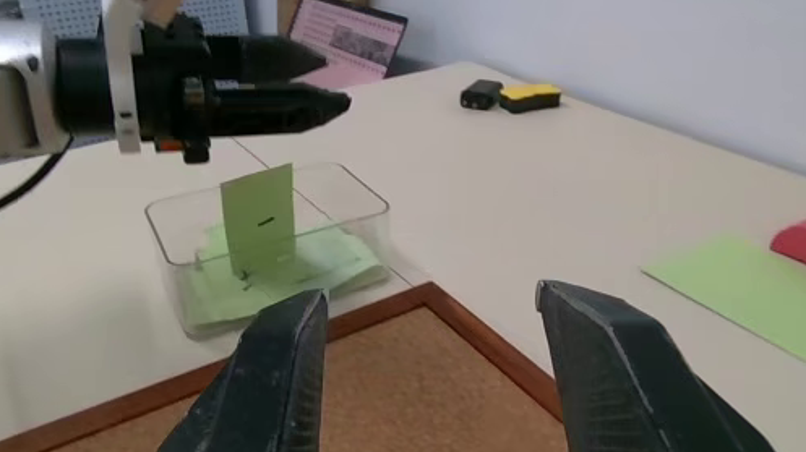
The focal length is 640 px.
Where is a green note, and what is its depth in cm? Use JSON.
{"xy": [260, 198], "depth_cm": 42.2}
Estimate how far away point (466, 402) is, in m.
0.323
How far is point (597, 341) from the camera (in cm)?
7.8
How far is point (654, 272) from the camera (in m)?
0.442
